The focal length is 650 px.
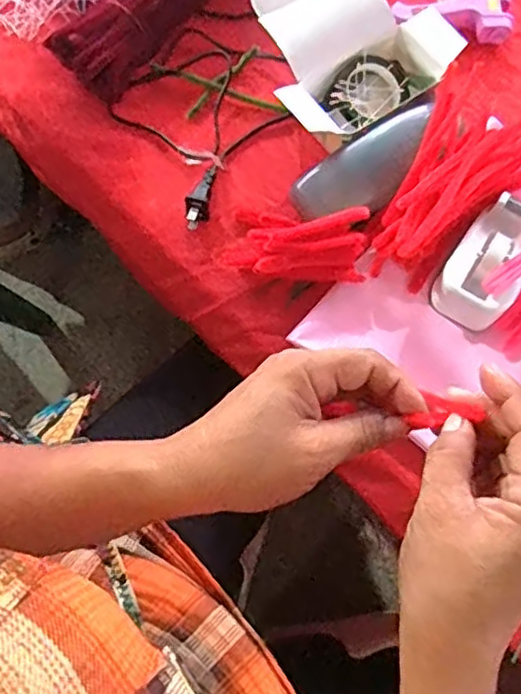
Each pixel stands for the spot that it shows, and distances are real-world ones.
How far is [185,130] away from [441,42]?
0.763 ft

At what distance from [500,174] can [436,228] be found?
7.3 cm

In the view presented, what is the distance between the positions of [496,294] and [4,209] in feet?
2.631

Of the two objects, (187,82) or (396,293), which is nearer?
(396,293)

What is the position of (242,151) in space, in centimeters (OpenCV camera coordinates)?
(-1.5, -16.7, 54.6)

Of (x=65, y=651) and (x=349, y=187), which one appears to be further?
(x=349, y=187)

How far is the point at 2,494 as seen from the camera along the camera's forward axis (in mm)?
327

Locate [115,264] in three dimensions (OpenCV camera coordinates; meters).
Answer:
(-0.244, -0.139, 1.091)

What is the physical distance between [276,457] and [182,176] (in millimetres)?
321

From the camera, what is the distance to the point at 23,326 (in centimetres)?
105.2

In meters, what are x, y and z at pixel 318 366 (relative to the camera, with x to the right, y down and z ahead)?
(0.028, 0.009, 0.314)

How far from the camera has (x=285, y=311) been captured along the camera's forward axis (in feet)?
1.681

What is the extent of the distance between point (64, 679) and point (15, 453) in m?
0.150

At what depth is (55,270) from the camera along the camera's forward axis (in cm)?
110.9

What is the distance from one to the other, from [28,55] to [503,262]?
44.6 cm

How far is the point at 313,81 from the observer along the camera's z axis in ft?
1.727

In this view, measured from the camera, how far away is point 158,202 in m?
0.537

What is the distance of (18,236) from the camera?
107.1 centimetres

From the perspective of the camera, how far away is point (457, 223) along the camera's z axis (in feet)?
1.603

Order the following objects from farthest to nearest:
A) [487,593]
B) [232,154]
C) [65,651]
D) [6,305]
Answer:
[6,305] > [232,154] > [487,593] > [65,651]

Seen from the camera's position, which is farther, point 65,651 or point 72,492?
point 72,492

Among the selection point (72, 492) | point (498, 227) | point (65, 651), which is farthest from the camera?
point (498, 227)

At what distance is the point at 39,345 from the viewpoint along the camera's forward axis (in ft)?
3.539
